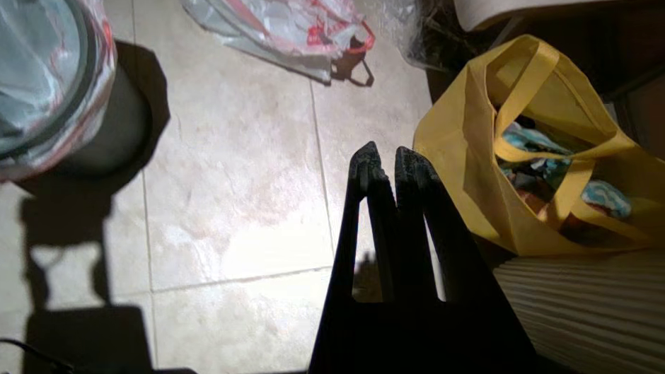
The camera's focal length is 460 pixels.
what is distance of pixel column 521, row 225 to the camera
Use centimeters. 52 centimeters
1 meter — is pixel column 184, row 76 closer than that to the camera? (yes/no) yes
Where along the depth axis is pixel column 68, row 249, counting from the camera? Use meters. 0.75 meters
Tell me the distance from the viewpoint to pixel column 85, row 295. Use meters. 0.75 meters
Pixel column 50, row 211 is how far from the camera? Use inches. 30 inches
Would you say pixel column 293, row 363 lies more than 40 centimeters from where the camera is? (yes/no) yes
